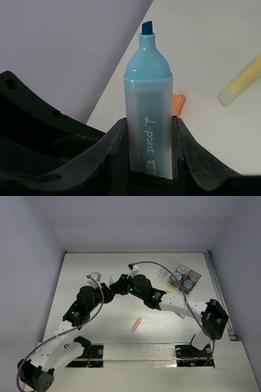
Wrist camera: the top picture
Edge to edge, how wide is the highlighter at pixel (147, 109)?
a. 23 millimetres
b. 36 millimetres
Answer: a
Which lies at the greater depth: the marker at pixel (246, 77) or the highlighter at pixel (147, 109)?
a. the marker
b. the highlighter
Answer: a
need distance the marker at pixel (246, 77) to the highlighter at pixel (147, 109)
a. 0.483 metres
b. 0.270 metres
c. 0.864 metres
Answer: b
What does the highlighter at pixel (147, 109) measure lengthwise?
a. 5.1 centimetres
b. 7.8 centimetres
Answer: b
